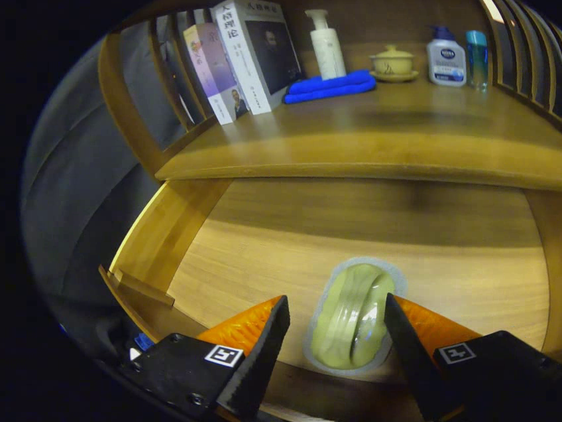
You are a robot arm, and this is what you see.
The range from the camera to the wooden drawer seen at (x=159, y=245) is 0.300 m.
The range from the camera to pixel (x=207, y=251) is 0.318 m.
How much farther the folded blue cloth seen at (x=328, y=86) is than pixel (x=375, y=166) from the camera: 0.129 m.
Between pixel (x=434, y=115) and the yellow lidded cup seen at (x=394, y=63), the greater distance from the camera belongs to the yellow lidded cup seen at (x=394, y=63).
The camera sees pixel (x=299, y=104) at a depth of 0.287 m.
